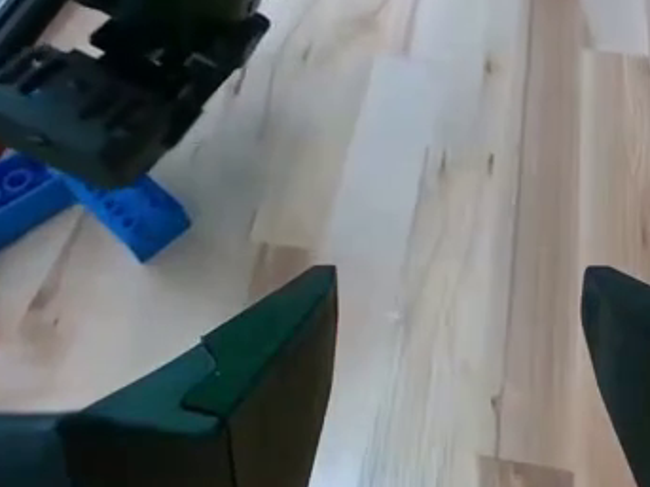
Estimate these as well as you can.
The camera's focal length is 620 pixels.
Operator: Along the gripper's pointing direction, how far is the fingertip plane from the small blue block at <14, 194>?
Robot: 19.4 centimeters
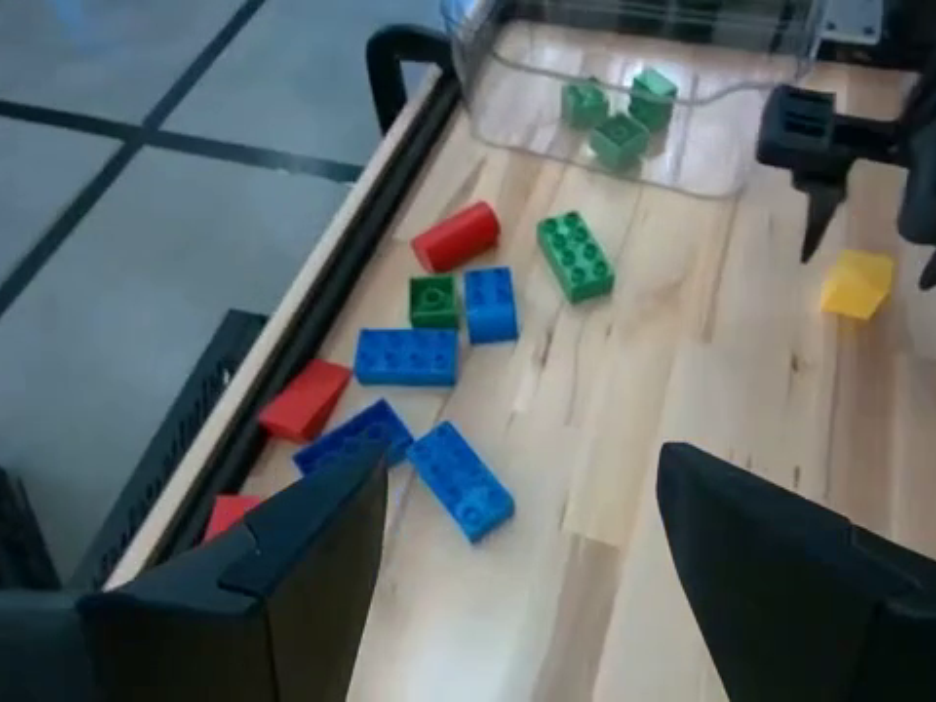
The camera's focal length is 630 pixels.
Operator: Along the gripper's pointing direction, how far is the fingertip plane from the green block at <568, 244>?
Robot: 34.3 centimeters
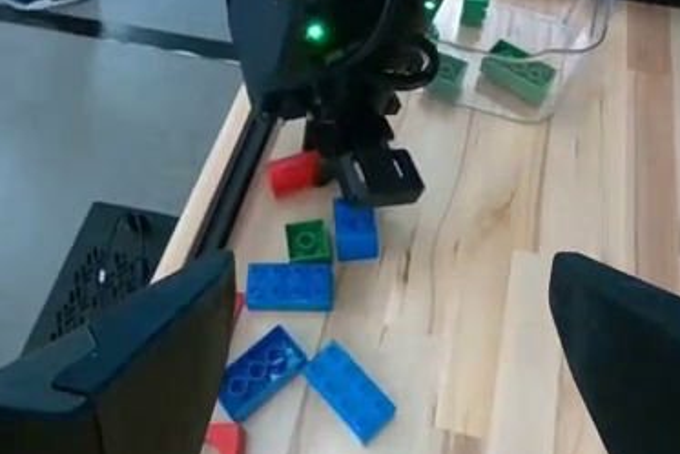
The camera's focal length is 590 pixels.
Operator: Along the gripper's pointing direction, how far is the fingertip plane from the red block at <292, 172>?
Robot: 36.7 centimeters
